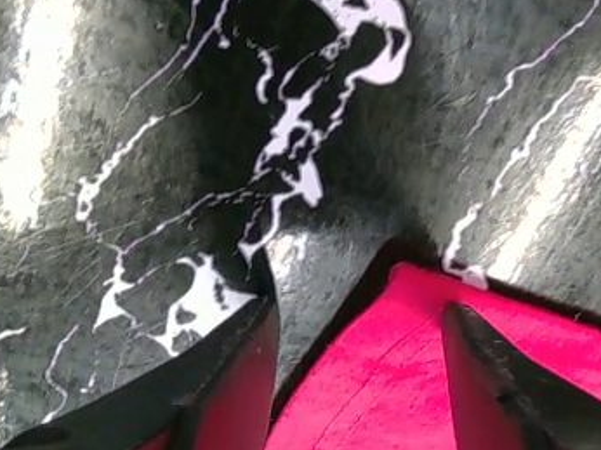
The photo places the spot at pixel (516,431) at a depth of 8.3 cm.
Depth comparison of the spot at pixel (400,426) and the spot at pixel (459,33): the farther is the spot at pixel (400,426).
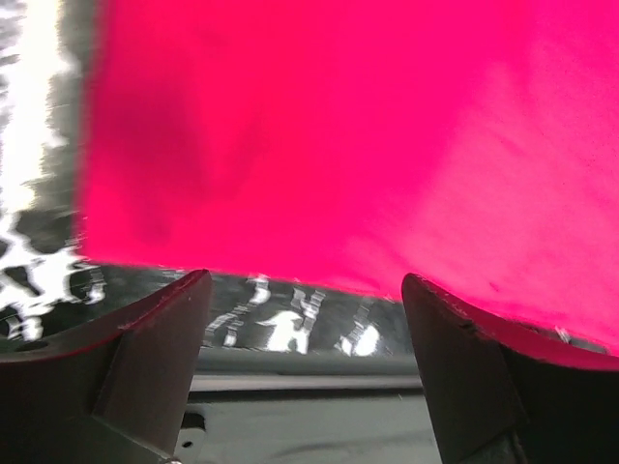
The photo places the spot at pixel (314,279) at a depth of 20.9 cm.
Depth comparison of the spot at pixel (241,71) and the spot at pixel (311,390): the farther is the spot at pixel (311,390).
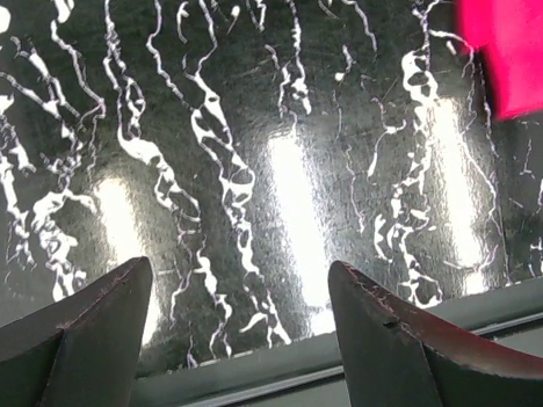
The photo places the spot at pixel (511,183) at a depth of 37.7 cm.
